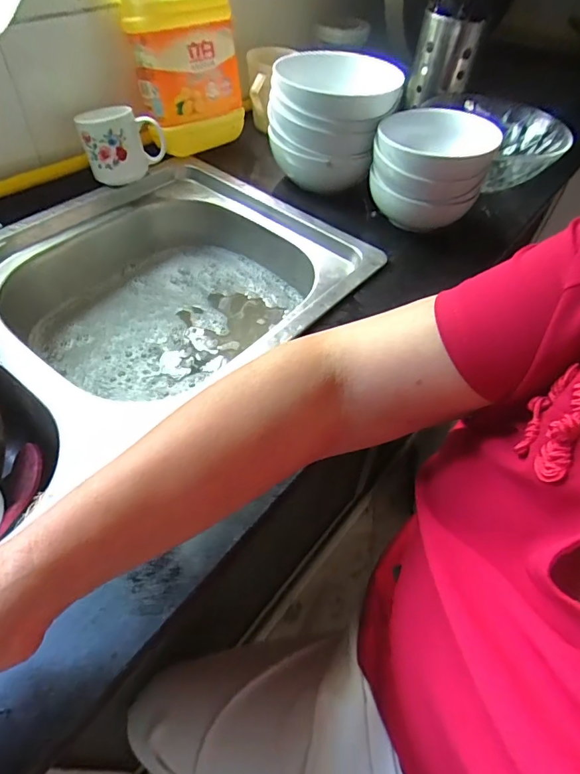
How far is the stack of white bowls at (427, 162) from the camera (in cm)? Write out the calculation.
Edge pixels: (373, 142), (501, 142)
True size ≈ 16.5 cm
Apparent size = 501 - 373 = 128 px
Focal length ≈ 460 px
Depth = focal length * true size / apparent size = 460 * 16.5 / 128 = 59.3 cm
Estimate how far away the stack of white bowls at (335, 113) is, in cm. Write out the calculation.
Edge pixels: (335, 50), (335, 192)
True size ≈ 19.5 cm
Apparent size = 192 - 50 = 142 px
Depth = focal length * true size / apparent size = 460 * 19.5 / 142 = 63.2 cm
